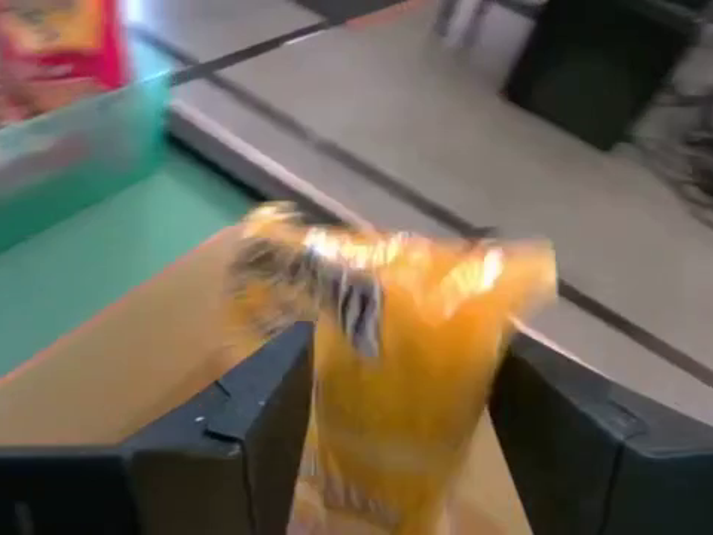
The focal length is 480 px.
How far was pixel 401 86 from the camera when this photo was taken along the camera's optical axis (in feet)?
7.508

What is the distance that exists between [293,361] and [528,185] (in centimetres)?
203.9

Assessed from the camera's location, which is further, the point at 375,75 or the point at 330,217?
the point at 375,75

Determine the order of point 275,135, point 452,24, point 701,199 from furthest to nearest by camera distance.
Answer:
point 452,24 > point 701,199 > point 275,135

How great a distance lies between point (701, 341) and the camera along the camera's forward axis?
155.5 cm

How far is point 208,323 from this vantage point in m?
0.191

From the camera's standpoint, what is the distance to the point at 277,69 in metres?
2.162

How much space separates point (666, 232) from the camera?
1944 mm

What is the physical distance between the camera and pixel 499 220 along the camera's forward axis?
5.811 feet

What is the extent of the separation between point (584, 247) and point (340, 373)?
6.162 feet

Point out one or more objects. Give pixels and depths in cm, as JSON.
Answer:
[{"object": "yellow packet", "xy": [401, 370], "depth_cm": 8.6}]

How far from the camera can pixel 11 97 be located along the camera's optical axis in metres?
0.299

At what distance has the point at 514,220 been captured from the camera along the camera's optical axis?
5.868 feet

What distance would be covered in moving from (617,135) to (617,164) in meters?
0.128

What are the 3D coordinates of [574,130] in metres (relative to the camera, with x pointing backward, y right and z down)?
(-2.306, 1.041, -0.657)

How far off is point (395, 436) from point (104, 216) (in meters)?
0.246

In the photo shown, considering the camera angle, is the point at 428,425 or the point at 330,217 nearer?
the point at 428,425

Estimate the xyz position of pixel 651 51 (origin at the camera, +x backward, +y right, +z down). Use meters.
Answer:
(-1.965, 1.211, -0.887)
